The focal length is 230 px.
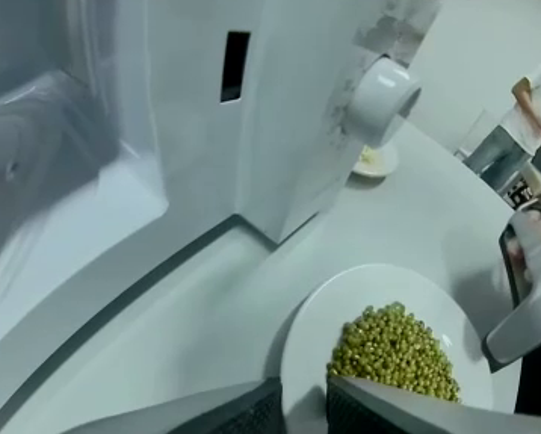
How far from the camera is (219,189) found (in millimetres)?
116

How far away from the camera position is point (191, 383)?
0.091 meters

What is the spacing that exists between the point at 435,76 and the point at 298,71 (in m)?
3.030

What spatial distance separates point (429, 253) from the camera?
18.2 centimetres

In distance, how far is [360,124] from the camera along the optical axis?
0.091 m

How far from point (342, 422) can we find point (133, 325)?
115 millimetres

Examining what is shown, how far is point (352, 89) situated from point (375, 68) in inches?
0.53

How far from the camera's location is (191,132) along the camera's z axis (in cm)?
8.4

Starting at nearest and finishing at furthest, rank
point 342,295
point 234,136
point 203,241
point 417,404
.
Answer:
point 417,404 < point 234,136 < point 342,295 < point 203,241

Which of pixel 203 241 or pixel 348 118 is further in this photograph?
pixel 203 241

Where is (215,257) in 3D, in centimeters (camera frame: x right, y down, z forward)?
(-3.5, 2.5, 14.1)

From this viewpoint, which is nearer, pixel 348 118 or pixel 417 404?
pixel 417 404

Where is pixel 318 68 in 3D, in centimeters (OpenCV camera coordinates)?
(1.4, -5.1, 7.3)

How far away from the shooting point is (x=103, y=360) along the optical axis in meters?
0.090

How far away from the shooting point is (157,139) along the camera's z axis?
0.077 metres

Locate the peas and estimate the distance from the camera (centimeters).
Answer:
(396, 351), 10.3 centimeters

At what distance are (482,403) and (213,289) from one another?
0.199 metres

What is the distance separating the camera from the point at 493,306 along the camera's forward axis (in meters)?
0.153
